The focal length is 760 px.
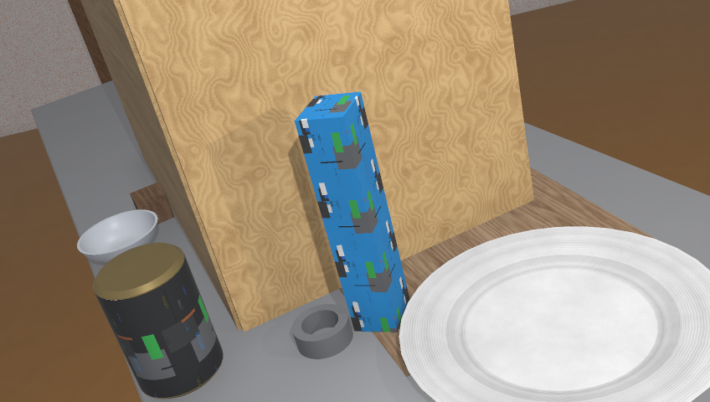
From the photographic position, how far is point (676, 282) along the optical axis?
0.586 m

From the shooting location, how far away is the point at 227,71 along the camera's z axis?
1.920 ft

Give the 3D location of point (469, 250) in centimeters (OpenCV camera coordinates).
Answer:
(10.3, 4.5, 68.1)

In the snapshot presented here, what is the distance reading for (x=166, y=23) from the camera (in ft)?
1.816

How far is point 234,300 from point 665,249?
1.196ft

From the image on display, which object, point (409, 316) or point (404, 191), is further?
point (404, 191)

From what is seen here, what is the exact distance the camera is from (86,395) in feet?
6.491

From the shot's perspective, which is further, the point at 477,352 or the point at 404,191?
the point at 404,191

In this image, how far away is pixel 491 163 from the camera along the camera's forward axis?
2.369 ft

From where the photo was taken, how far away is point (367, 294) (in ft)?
2.015

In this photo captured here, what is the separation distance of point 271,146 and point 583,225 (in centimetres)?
29.9

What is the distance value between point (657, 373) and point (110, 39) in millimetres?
578

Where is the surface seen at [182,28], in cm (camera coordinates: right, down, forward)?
(-12.8, -12.7, 56.0)

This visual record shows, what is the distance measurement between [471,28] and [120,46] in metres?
0.303

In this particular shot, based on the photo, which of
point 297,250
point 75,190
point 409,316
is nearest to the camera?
point 409,316

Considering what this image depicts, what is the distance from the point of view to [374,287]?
0.608 metres

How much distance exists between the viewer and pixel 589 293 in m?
0.609

